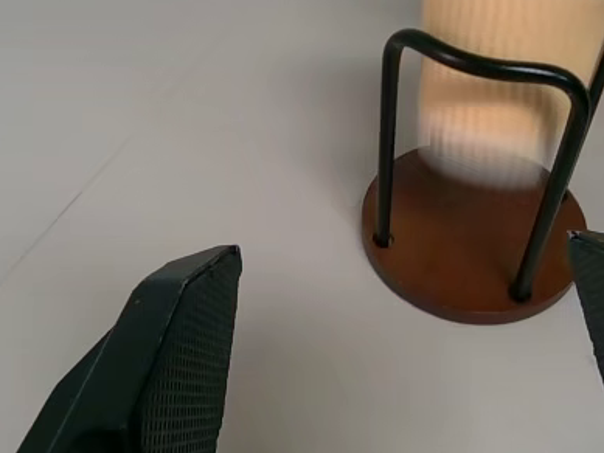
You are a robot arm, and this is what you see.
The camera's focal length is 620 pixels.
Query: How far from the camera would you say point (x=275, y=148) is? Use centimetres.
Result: Roughly 32.3 centimetres.
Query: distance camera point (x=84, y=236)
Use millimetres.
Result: Roughly 296 millimetres.
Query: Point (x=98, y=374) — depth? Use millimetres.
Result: Roughly 69 millimetres.
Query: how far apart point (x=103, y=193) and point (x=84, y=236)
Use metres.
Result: Roughly 0.027 metres.
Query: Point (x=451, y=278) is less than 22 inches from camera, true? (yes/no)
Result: Yes.
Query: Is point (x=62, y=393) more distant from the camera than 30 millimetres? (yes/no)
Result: Yes.
